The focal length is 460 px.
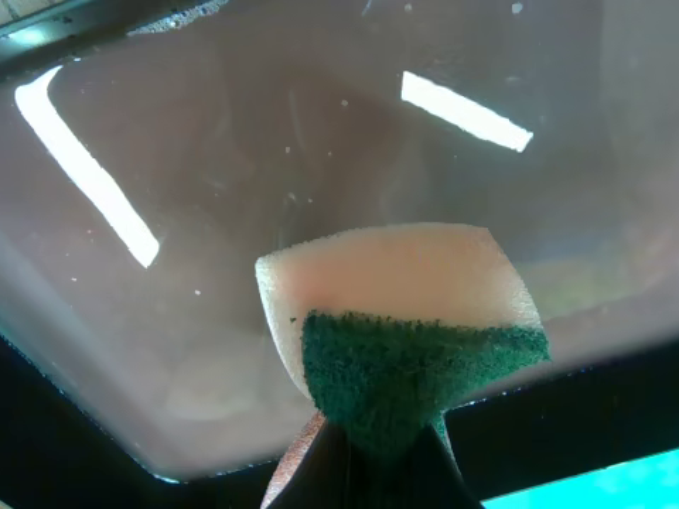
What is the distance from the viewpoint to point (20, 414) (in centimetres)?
16.5

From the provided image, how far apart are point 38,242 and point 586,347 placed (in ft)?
0.654

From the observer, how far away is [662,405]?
0.547ft

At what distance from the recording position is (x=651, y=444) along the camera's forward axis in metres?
0.159

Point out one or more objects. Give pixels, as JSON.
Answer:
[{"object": "sponge", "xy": [402, 332]}]

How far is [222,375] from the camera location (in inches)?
7.11

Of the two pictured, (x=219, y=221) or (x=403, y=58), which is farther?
(x=219, y=221)

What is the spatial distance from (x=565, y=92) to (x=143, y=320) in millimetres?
154

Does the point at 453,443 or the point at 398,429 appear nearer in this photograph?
the point at 398,429

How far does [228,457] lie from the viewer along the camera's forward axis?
20.7 cm

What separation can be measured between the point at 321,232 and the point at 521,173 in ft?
0.214

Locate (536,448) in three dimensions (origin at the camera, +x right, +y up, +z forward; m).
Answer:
(0.077, -0.076, 0.172)

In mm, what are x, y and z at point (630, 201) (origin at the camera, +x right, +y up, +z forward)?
(97, 18, 145)

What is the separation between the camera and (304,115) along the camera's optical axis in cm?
12.7

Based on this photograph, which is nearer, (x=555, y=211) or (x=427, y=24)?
(x=427, y=24)

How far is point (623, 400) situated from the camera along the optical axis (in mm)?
173

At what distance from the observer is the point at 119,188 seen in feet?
0.450

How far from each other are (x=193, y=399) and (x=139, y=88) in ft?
0.393
